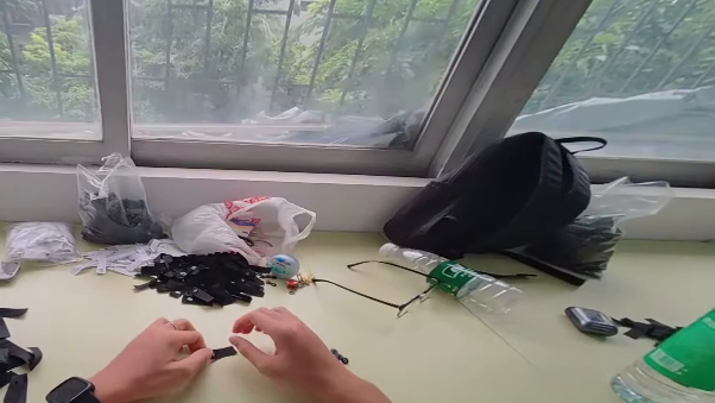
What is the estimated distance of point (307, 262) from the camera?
2.324 ft

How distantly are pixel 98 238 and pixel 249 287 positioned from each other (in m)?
0.304

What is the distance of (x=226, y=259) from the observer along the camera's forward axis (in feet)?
1.973

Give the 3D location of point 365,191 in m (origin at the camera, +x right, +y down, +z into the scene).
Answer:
(0.012, -0.027, 0.946)

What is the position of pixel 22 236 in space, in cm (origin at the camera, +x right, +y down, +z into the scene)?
(-54.0, 6.5, 47.2)

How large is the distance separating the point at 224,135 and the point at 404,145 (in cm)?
43.4

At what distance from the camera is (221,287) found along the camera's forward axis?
1.739ft

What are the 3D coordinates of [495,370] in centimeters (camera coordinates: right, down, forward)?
(16.8, 29.0, 55.9)

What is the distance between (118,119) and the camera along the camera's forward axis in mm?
620

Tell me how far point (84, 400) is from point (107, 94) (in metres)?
0.643

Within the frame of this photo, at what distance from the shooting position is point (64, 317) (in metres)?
0.373

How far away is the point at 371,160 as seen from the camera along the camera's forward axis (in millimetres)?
940

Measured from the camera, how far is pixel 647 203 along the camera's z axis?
0.876 metres

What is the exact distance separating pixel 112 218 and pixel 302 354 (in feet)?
1.344

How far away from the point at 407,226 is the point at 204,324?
0.468 metres

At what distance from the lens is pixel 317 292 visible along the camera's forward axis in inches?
24.05

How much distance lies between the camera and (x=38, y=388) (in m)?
0.272
